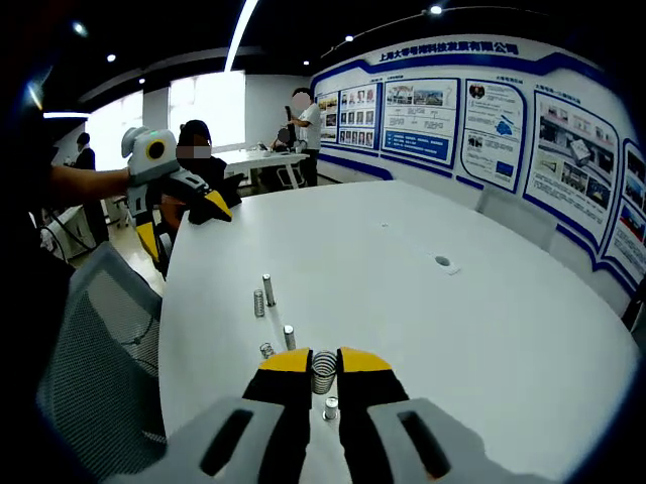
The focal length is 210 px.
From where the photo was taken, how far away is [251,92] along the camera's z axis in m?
3.461

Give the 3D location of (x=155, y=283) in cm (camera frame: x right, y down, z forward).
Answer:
(-149.1, 30.2, 140.2)

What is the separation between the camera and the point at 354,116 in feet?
9.911

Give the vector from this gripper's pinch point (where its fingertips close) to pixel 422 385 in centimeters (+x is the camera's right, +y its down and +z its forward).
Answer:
(11.7, 11.2, 8.4)

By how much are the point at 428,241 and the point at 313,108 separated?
252.5 cm

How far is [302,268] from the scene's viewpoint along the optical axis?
0.426 m

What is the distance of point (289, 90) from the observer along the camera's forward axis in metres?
3.797

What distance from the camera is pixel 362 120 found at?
289.5 cm

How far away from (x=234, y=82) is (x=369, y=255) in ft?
16.136

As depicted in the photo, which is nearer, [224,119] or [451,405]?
[451,405]

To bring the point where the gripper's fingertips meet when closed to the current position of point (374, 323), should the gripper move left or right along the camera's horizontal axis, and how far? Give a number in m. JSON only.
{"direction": "right", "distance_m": 0.070}

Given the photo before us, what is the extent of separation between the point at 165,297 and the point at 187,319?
9.3cm

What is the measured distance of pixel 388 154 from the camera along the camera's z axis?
2.697 metres

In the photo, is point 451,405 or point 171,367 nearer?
point 451,405

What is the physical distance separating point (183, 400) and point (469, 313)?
47.0cm

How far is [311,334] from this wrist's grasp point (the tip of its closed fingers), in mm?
176

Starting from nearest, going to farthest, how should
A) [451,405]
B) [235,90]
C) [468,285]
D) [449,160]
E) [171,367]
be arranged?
[451,405] < [171,367] < [468,285] < [449,160] < [235,90]

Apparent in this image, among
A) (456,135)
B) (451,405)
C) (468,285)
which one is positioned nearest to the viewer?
(451,405)

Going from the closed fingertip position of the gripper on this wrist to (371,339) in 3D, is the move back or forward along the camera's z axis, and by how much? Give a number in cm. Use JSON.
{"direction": "forward", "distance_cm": 15.6}

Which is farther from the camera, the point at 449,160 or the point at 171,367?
the point at 449,160

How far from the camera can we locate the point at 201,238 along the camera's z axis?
0.529 meters

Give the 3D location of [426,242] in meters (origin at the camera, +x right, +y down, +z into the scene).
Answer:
(0.273, -0.019, 0.539)

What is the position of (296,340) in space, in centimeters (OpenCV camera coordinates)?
(-4.3, 12.8, 27.8)

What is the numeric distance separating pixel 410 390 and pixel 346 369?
19.9 cm

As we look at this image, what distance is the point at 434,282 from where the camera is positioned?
39.0 centimetres

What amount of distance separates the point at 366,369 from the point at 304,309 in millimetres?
261

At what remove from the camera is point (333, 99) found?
3354 millimetres
